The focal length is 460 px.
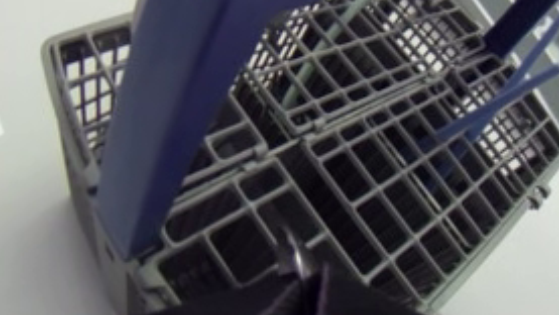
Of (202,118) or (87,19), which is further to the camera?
(87,19)

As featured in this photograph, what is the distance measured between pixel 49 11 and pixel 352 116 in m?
0.250

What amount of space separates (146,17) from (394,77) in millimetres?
142

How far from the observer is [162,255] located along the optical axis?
0.379 ft

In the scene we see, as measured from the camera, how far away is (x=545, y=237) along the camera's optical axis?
34.8 cm

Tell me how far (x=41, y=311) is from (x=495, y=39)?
0.281m

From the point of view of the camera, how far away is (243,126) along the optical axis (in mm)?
148

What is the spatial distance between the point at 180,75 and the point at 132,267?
6.8 centimetres

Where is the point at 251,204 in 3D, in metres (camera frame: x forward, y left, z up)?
(0.135, 0.009, -0.014)

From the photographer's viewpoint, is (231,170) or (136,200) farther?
(231,170)

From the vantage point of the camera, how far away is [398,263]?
5.87 inches

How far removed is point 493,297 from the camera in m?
0.297

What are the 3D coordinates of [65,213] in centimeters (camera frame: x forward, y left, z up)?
(23.3, 11.9, -3.0)

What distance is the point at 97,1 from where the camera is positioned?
31.3 centimetres

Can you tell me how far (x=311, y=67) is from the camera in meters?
0.175

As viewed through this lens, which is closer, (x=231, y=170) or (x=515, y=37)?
(x=231, y=170)

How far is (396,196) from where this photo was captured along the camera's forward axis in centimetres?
16.5

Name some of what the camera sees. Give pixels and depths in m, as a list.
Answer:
- basket (384, 172): 0.167 m
